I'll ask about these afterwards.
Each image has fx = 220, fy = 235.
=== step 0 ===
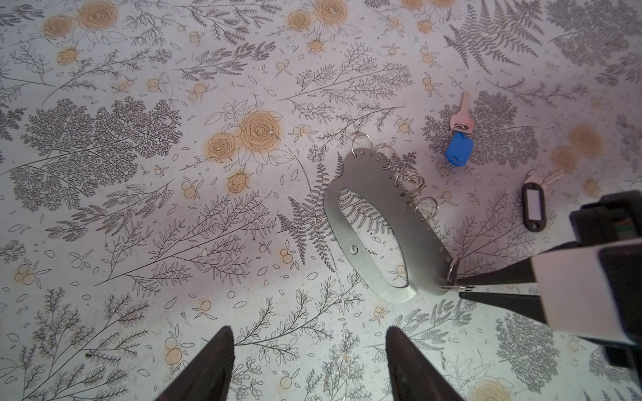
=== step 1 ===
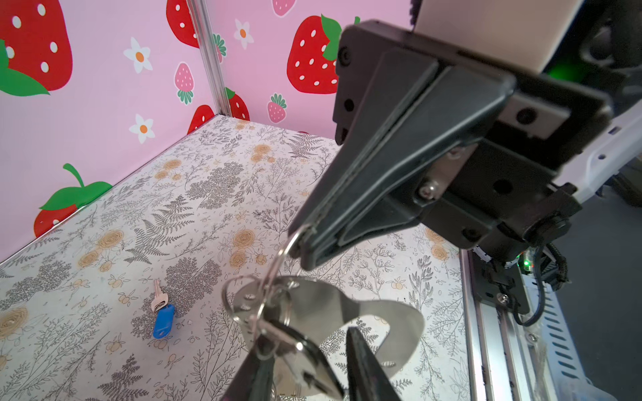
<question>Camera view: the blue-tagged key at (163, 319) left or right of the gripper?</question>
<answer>Going by the photo, left.</answer>
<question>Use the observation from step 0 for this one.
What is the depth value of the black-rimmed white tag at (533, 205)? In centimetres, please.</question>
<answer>About 23.2 centimetres from the camera.</answer>
